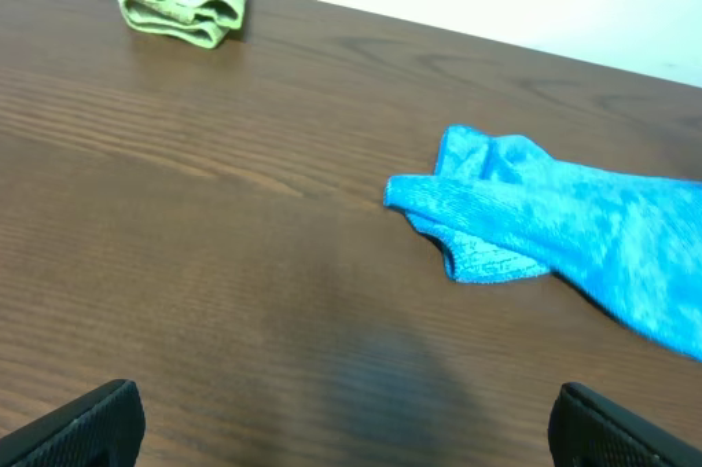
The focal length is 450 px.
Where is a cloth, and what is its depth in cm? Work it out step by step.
Location: (197, 21)
Opposite edges: (128, 24), (241, 24)
Size in the image = 241 - 128 = 113 px
Real size ≈ 10.4 cm
Depth = focal length * real size / size in the image = 450 * 10.4 / 113 = 41.4 cm
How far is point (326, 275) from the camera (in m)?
0.273
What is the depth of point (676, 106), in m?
0.523
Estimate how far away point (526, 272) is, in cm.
29.9
